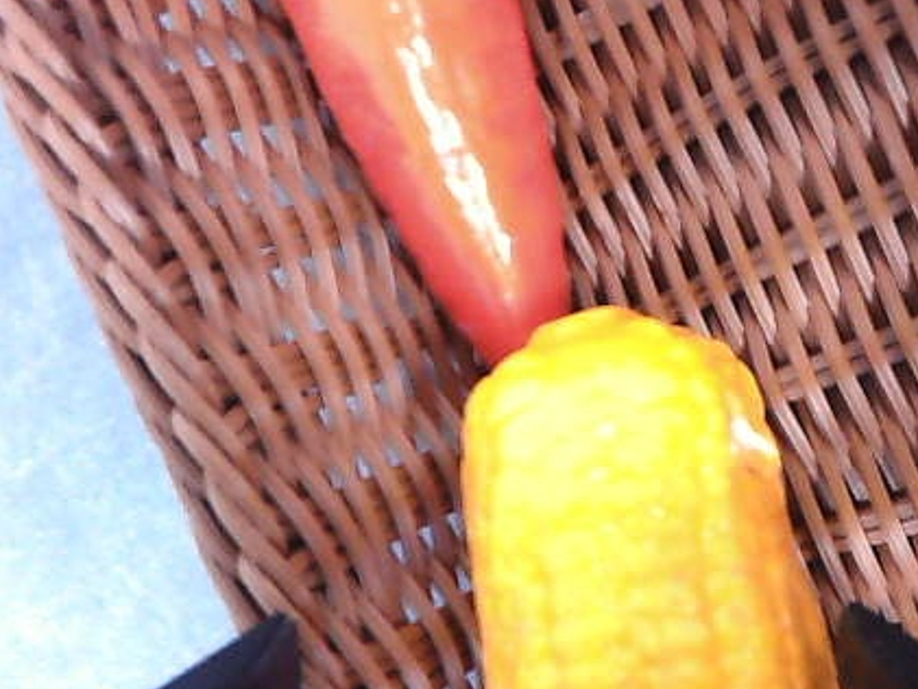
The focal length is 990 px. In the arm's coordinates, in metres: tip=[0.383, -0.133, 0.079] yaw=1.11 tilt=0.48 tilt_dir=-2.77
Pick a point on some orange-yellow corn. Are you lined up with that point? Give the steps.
Orange-yellow corn: pixel (655, 661)
Going straight down, the gripper lands at: (580, 635)
Offset right in the picture ~ 0.013 m
Offset up in the picture ~ 0.000 m
Picture right, in the arm's axes = (cos(yaw), sin(yaw)) = (cos(1.11), sin(1.11)) = (0.445, 0.896)
Picture up, in the arm's axes = (-sin(yaw), cos(yaw)) = (-0.896, 0.445)
Move = offset right * picture right + offset up * picture up = 0.013 * (0.445, 0.896) + 0.000 * (-0.896, 0.445) = (0.006, 0.012) m
New position = tip + move = (0.383, -0.133) + (0.006, 0.012) = (0.389, -0.121) m
Length of the move = sqrt(0.006**2 + 0.012**2) = 0.013 m
Lined up (within 0.02 m)? 0.013 < 0.02, so yes
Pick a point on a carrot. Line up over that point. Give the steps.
Carrot: pixel (428, 92)
Going straight down, the gripper lands at: (580, 635)
Offset right in the picture ~ -0.024 m
Offset up in the picture ~ 0.071 m
Picture right, in the arm's axes = (cos(yaw), sin(yaw)) = (cos(1.11), sin(1.11)) = (0.445, 0.896)
Picture up, in the arm's axes = (-sin(yaw), cos(yaw)) = (-0.896, 0.445)
Move = offset right * picture right + offset up * picture up = -0.024 * (0.445, 0.896) + 0.071 * (-0.896, 0.445) = (-0.074, 0.010) m
New position = tip + move = (0.383, -0.133) + (-0.074, 0.010) = (0.309, -0.123) m
Length of the move = sqrt((-0.074)**2 + 0.010**2) = 0.075 m
Lined up before moving (within 0.02 m)? 0.075 >= 0.02, so no
